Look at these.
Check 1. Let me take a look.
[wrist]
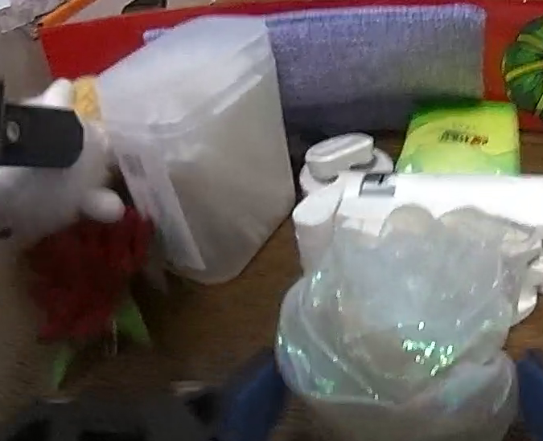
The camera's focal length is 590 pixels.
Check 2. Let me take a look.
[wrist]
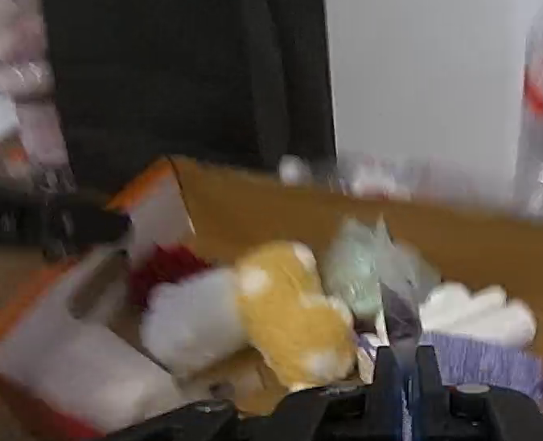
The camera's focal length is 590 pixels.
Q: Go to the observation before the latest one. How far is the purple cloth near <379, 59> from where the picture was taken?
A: 22.4 cm.
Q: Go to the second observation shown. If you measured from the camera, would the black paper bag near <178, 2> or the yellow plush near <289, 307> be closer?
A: It looks like the yellow plush is nearer.
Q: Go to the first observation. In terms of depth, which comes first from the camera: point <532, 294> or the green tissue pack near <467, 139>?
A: Point <532, 294> is nearer the lens.
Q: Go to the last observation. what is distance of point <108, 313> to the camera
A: I'd estimate 41.4 cm.
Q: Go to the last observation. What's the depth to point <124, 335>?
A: Estimated at 40.9 cm.
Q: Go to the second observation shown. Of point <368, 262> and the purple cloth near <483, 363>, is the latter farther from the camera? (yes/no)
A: no
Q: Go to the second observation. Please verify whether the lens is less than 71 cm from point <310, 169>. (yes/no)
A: yes
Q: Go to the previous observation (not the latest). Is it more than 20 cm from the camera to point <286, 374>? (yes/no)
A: no
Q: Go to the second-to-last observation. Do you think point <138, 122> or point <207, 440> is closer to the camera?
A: I'd say point <207, 440>.
